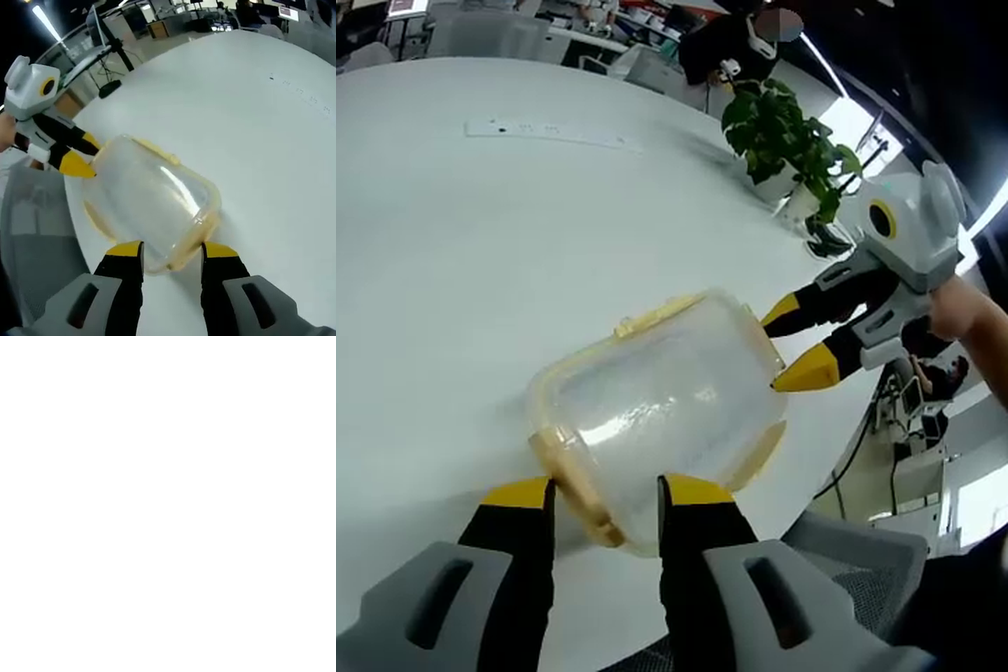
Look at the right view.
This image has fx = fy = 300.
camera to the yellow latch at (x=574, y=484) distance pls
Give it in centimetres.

The yellow latch at (x=574, y=484) sits about 10.2 centimetres away.

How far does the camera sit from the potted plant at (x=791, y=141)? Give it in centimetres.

Its depth is about 49.4 centimetres.

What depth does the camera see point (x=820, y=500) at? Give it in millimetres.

It's roughly 1500 millimetres from the lens.

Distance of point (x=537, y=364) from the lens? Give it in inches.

That's 7.4 inches.

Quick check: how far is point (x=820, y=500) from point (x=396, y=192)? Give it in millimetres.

It's about 2165 millimetres.

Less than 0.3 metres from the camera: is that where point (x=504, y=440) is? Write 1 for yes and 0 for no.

1

